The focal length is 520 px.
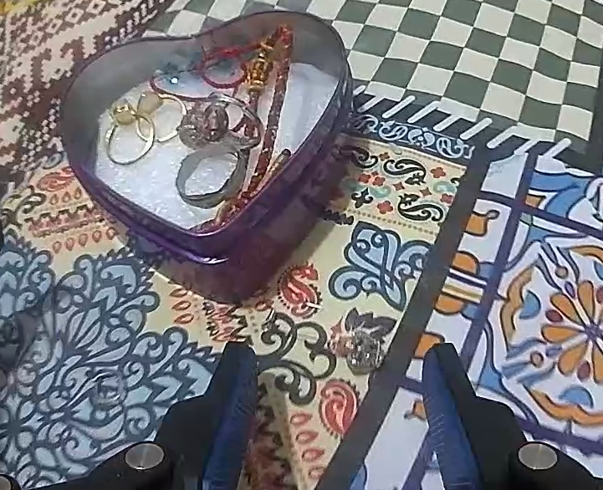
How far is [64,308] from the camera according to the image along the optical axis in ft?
0.51

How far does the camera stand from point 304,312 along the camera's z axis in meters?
0.15

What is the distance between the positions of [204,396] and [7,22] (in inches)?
12.06

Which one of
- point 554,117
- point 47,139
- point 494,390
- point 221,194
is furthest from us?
point 47,139

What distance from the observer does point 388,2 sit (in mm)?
208

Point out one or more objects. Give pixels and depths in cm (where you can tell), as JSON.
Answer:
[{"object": "small silver ring", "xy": [363, 349]}, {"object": "purple heart-shaped tin", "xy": [267, 257], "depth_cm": 14.8}]

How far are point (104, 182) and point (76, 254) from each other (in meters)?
0.03

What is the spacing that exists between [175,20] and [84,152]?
0.10 meters

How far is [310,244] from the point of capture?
160 millimetres

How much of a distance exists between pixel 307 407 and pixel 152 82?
4.94 inches

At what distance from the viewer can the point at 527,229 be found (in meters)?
0.15

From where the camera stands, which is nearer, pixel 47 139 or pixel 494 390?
pixel 494 390

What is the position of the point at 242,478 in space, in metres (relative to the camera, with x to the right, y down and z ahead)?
(-0.015, 0.057, 0.117)

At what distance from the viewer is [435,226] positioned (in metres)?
0.15

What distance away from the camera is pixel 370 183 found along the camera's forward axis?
0.17 meters

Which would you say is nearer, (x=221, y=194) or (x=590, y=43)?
(x=221, y=194)

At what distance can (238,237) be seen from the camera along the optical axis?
132 millimetres

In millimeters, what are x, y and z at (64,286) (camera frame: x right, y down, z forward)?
(-78, 14, 158)
